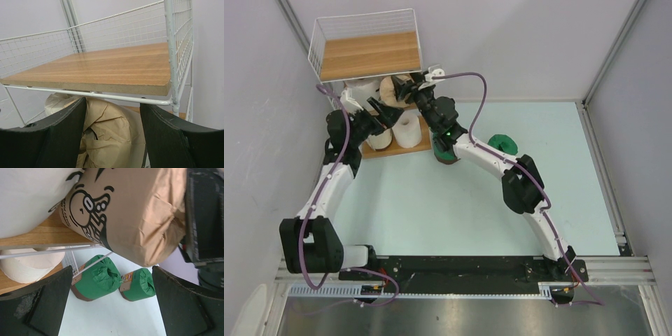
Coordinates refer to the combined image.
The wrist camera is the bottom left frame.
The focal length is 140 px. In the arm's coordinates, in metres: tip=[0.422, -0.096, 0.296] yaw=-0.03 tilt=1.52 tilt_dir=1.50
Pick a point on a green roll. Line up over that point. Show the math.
Green roll: at (96, 280)
Spot straight below the gripper: (111, 269)
Error right in the image ≈ 0.094 m (measured in the arm's xy plane; from this camera angle, the point appears left of the landing spot)
Error up in the image ≈ 0.074 m (measured in the arm's xy plane; from this camera angle, the point appears below the landing spot)
Image right, in the arm's axes = (cos(yaw), sin(yaw)) = (cos(-0.03), sin(-0.03)) = (1.000, -0.030)
Image up, in the arm's axes = (-sin(yaw), cos(yaw)) = (0.030, 1.000)
Move = error right × image right + error up × image up = 0.094 × (1.000, -0.030) + 0.074 × (0.030, 1.000) = (0.096, 0.071) m
Goal = tip + move = (0.422, -0.096) + (0.096, 0.071) = (0.518, -0.025) m
Distance to move = √(0.096² + 0.071²) = 0.119 m
Lined up before the move (within 0.02 m)? 0.119 ≥ 0.02, so no
